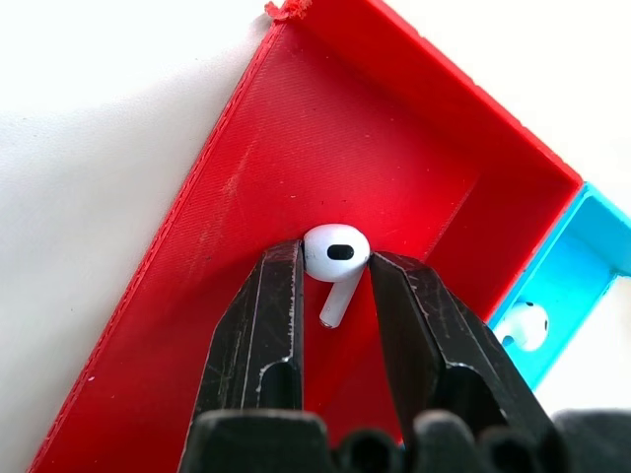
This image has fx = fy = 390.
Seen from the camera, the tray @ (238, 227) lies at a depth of 9.9 centimeters.
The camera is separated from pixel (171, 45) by 8.5 centimeters.
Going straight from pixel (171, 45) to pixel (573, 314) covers 15.4 centimeters.
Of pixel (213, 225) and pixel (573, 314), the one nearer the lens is pixel (213, 225).
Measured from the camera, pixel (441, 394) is 6.3 centimeters away.
